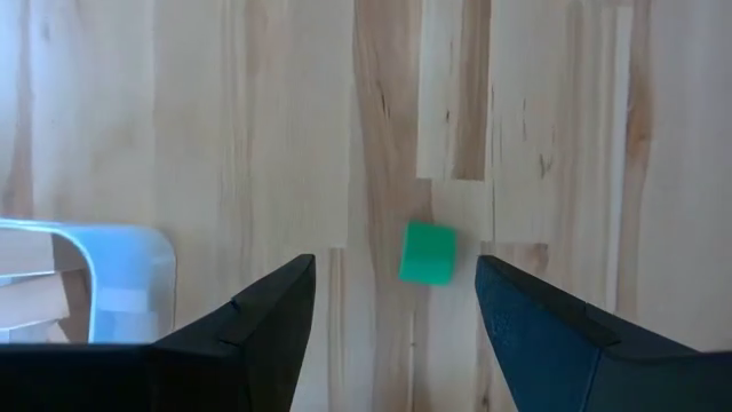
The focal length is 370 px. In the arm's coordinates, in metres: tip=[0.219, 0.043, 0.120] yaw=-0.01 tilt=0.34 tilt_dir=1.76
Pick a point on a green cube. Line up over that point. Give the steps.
Green cube: pixel (427, 252)
Spot straight below the gripper: (399, 235)
Error right in the image ≈ 0.017 m
Error up in the image ≈ -0.009 m
Image right, in the arm's axes = (cos(yaw), sin(yaw)) = (cos(-0.01), sin(-0.01)) = (1.000, -0.010)
Image up, in the arm's axes = (-sin(yaw), cos(yaw)) = (0.010, 1.000)
Move = error right × image right + error up × image up = 0.017 × (1.000, -0.010) + (-0.009) × (0.010, 1.000) = (0.017, -0.009) m
New position = tip + move = (0.219, 0.043) + (0.017, -0.009) = (0.236, 0.034) m
Distance to move = √(0.017² + (-0.009)²) = 0.019 m
Lined up to begin with (within 0.02 m)? 0.019 < 0.02, so yes
